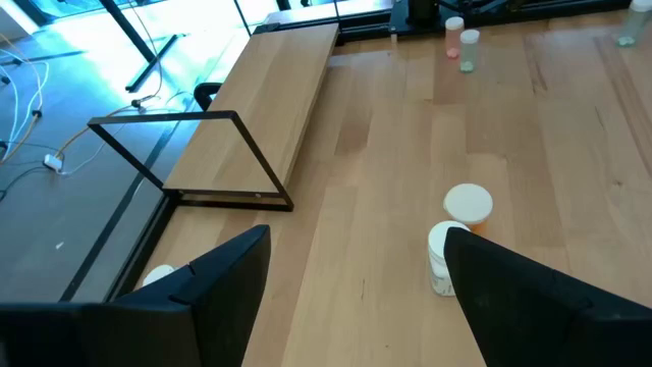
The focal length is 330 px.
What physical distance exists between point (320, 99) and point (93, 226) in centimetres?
179.1

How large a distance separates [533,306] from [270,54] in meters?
0.654

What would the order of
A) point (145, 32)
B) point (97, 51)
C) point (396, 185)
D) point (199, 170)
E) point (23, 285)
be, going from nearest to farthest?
point (396, 185), point (199, 170), point (23, 285), point (145, 32), point (97, 51)

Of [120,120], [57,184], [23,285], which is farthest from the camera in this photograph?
[57,184]

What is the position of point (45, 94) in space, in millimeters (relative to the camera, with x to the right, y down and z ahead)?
(-2523, -823, 2900)

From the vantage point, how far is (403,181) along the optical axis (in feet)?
1.453

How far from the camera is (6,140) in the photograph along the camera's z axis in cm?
255.6

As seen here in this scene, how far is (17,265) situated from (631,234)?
245.7 cm

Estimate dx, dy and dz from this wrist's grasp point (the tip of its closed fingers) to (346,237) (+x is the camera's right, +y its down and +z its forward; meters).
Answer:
(0.012, 0.044, 0.306)

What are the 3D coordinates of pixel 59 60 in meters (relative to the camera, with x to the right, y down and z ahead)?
(-2.694, -1.261, 3.260)

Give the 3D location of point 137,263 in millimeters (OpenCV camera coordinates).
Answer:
(-270, 108, 459)

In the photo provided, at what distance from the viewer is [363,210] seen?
0.433 metres

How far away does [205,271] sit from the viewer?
0.072 m

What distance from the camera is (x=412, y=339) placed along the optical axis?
12.97 inches

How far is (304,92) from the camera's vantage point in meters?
0.538

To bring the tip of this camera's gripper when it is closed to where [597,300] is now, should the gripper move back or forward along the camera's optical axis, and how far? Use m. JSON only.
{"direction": "back", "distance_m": 0.049}

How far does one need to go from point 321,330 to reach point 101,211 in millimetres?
1960

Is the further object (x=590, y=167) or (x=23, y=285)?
(x=23, y=285)

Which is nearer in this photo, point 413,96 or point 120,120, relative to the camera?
point 120,120

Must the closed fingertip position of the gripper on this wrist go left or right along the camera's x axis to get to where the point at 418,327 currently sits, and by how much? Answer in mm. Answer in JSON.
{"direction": "right", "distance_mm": 81}

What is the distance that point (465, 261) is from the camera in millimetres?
93

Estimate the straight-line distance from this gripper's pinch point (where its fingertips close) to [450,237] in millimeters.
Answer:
29

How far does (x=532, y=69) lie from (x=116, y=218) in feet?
6.492

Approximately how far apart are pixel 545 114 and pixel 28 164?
3043mm

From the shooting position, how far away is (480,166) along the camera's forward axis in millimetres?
427

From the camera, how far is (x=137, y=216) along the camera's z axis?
175.5 centimetres

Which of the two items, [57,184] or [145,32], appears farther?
[145,32]
